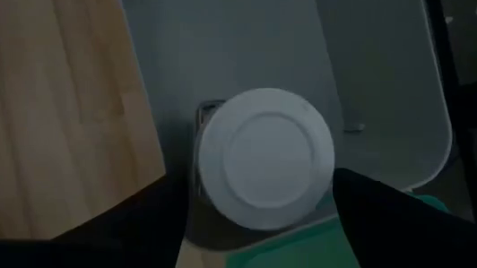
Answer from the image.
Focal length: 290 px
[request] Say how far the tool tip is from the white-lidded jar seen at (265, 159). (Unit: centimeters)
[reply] 2.0 centimeters
